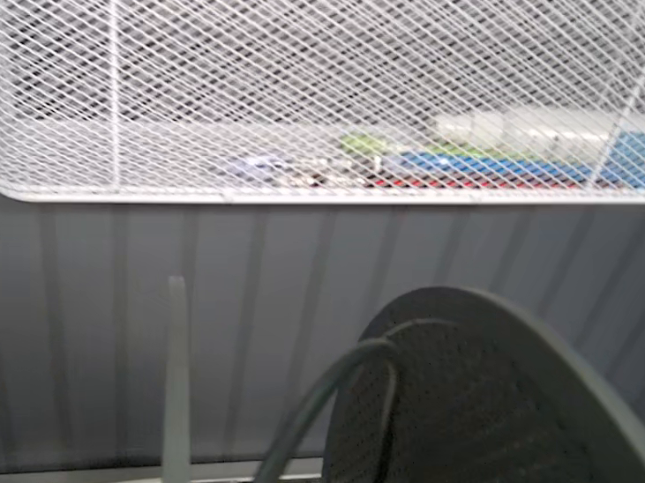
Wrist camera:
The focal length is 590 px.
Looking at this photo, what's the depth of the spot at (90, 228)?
17.3 in.
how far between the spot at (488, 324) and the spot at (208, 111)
7.8 in.
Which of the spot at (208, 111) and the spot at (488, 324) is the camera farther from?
The spot at (208, 111).
